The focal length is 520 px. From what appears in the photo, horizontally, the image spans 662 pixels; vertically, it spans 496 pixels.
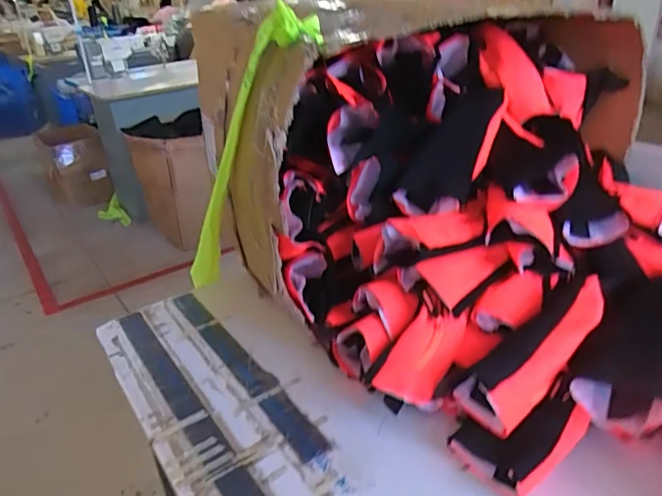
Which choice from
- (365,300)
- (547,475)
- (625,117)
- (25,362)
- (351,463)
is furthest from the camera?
(25,362)

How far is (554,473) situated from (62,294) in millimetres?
2390

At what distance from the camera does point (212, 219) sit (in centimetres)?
83.1

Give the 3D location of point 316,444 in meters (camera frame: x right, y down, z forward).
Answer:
(-0.017, 0.235, 0.614)

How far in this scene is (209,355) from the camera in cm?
77.4

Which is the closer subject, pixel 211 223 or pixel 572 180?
pixel 572 180

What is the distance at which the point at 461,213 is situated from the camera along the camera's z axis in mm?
652

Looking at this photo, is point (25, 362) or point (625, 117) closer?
point (625, 117)

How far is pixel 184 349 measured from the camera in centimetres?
79.4

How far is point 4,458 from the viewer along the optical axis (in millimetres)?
1712

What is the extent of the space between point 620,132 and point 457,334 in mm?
478

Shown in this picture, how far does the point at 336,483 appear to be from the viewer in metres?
0.567

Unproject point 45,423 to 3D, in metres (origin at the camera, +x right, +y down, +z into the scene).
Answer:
(-1.005, 0.617, 1.815)

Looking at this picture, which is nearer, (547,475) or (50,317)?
(547,475)

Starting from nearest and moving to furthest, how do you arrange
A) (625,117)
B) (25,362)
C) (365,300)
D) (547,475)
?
(547,475)
(365,300)
(625,117)
(25,362)

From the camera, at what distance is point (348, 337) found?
2.154 ft

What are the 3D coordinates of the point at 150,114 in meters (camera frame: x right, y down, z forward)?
(-0.931, -0.689, 2.663)

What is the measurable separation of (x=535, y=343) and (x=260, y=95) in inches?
16.96

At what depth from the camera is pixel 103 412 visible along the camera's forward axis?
181.6 centimetres

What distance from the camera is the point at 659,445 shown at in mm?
556

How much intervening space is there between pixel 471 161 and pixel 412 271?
6.34 inches

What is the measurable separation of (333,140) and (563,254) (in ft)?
1.066

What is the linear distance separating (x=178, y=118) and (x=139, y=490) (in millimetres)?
1863
